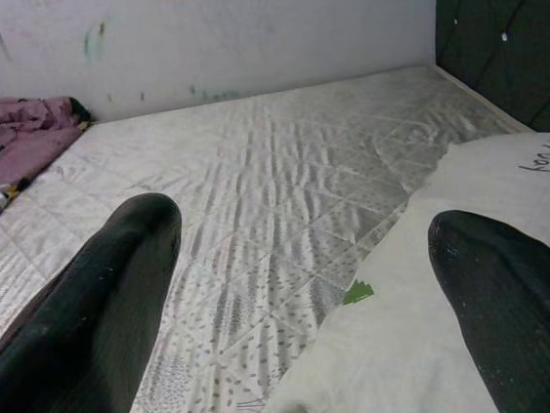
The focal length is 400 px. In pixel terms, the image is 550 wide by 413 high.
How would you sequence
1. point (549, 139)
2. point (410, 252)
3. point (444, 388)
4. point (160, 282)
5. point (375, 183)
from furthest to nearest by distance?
point (375, 183)
point (549, 139)
point (410, 252)
point (444, 388)
point (160, 282)

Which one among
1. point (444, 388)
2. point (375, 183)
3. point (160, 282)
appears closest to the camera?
point (160, 282)

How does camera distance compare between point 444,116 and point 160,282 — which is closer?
point 160,282

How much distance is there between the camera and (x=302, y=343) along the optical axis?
20.59 inches

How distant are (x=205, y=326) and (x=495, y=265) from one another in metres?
0.546

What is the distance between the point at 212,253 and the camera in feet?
2.332

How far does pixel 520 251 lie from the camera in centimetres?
7.2

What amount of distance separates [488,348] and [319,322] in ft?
1.594

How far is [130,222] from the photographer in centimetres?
8.3

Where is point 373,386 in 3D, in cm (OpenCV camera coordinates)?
(7.9, 14.4, 31.9)

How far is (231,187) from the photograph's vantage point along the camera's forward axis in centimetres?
89.1

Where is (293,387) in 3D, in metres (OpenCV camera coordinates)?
(0.017, 0.169, 0.372)

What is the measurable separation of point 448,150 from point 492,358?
66.4cm

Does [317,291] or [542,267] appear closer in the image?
[542,267]

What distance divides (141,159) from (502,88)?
0.949m

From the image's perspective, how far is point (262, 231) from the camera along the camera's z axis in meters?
0.736

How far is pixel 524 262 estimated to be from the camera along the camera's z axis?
7.0cm

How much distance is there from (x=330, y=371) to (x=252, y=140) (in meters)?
0.812

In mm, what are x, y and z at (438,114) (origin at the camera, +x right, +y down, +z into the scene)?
(418, -235, 1002)

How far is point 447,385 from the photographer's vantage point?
11.43 inches

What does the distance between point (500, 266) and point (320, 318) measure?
50.0 cm

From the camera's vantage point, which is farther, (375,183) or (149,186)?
(149,186)

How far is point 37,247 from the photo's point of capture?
2.757 feet
